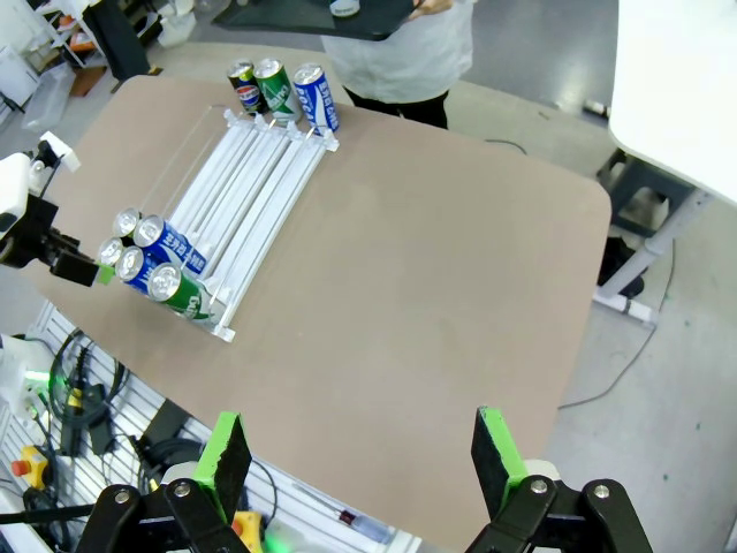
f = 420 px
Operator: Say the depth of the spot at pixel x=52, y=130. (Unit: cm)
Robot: approx. 230 centimeters
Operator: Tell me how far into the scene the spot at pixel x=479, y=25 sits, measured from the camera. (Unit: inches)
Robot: approx. 79 inches
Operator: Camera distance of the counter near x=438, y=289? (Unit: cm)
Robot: approx. 59 centimeters
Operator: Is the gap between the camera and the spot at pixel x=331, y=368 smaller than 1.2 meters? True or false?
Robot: true
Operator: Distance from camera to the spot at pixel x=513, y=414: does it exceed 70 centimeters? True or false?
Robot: false
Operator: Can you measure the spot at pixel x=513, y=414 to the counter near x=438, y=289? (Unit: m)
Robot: approx. 0.20 meters
